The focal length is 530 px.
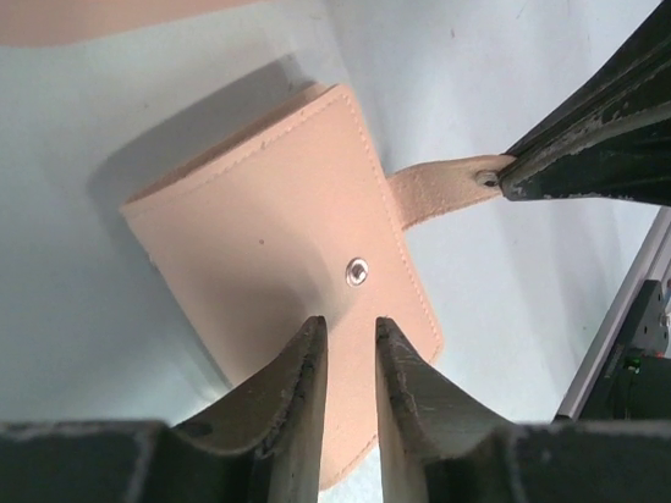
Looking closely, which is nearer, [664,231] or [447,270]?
[447,270]

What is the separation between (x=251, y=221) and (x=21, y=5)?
6.4 cm

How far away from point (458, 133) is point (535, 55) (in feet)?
0.289

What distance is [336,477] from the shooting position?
162 millimetres

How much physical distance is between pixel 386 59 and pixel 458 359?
0.130m

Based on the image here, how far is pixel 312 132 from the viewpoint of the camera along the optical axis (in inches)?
5.66

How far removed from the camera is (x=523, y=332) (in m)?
0.274

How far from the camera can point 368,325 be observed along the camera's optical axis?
0.541ft

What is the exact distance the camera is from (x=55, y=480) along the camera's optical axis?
0.104 ft

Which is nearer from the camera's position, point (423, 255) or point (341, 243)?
point (341, 243)

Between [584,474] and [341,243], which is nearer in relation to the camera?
[584,474]

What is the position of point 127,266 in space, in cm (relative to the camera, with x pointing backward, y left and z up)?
(-13.0, 5.1, -0.4)

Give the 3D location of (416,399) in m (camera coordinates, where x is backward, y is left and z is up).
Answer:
(-0.086, -0.013, -0.025)

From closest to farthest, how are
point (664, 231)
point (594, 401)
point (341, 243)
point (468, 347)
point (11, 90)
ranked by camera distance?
point (11, 90) → point (341, 243) → point (468, 347) → point (594, 401) → point (664, 231)

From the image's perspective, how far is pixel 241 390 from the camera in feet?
0.305

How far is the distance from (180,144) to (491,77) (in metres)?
0.164

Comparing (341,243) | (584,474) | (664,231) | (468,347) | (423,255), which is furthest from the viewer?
(664,231)

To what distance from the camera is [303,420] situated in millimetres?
85

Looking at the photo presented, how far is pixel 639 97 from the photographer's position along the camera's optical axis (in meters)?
0.121

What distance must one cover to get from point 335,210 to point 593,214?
0.248 meters

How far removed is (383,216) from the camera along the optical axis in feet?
0.541

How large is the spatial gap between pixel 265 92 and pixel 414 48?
0.252 ft

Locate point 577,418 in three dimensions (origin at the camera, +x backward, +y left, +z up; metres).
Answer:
(-0.322, -0.153, -0.105)
